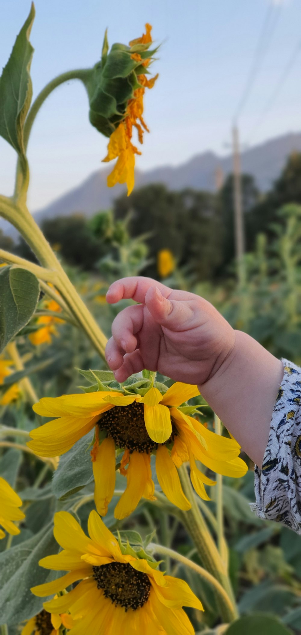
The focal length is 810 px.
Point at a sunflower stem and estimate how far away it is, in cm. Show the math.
Location: (207, 547)
Edge pixels: (179, 470), (233, 619)
Apparent size = sqrt((233 - 179)**2 + (619 - 470)**2) = 158 px
Actual size ~ 12.4 cm
Distance = focal length * actual size / apparent size = 810 * 12.4 / 158 = 63.6 cm
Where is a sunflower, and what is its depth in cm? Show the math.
Location: (136, 442)
Edge pixels: (31, 431), (245, 463)
Apparent size = sqrt((245 - 31)**2 + (463 - 431)**2) = 216 px
Actual size ~ 13.7 cm
Distance = focal length * actual size / apparent size = 810 * 13.7 / 216 = 51.4 cm
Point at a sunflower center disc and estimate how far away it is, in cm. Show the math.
Location: (123, 584)
Edge pixels: (92, 567), (147, 599)
Apparent size = sqrt((147 - 92)**2 + (599 - 567)**2) = 64 px
Actual size ~ 4.2 cm
Distance = focal length * actual size / apparent size = 810 * 4.2 / 64 = 53.2 cm
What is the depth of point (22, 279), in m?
0.557
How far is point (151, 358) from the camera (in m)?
0.575
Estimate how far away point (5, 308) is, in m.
0.558
